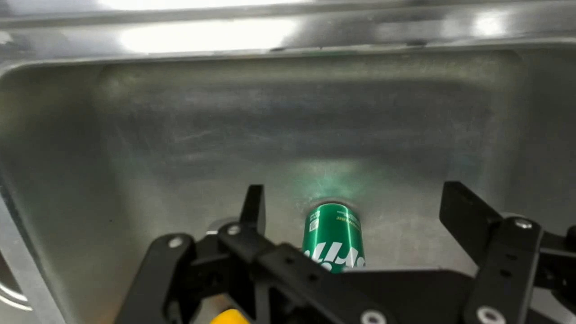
**Estimate how far from the lens the spot at (24, 56) is.
(A) 28.7 cm
(B) 44.3 cm
(C) 18.6 cm
(D) 68.4 cm**
C

**depth from camera for the can at (335, 239)
(A) 26.2 cm
(B) 45.3 cm**
A

**what is distance of the spot at (11, 195) to the camera
(A) 21.0 cm
(B) 42.5 cm
(C) 29.9 cm**
A

**Estimate the distance between the camera and the spot at (402, 272).
(A) 20.7 cm
(B) 9.6 cm**
B

**What's the camera's distance to the spot at (88, 149)?
(A) 68.0 cm
(B) 42.9 cm
(C) 27.1 cm**
C

**Measure the straight-line distance from the spot at (402, 272) to the can at (335, 239).
(A) 16.9 cm
(B) 6.5 cm
(C) 10.5 cm**
A

**Please give distance of the spot at (60, 219) from the spot at (88, 149).
(A) 1.5 cm
(B) 0.7 cm
(C) 5.9 cm
(D) 2.9 cm**
C

**Using depth, how far is the spot at (24, 56) from the spot at (11, 195)?
(A) 5.0 cm
(B) 2.8 cm
(C) 8.9 cm**
C

